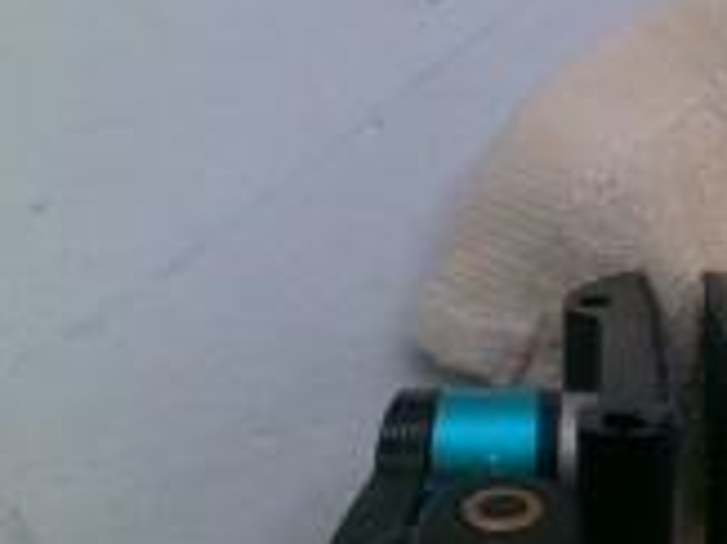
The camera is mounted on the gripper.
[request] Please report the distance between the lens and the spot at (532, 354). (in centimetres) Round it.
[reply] 10 cm
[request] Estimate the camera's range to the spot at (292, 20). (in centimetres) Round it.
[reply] 14 cm
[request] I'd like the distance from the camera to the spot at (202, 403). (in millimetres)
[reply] 117 mm
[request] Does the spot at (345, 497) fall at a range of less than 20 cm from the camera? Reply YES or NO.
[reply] YES
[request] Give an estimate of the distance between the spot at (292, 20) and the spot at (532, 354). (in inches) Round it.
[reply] 3 in
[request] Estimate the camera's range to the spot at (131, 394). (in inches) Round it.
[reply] 5 in
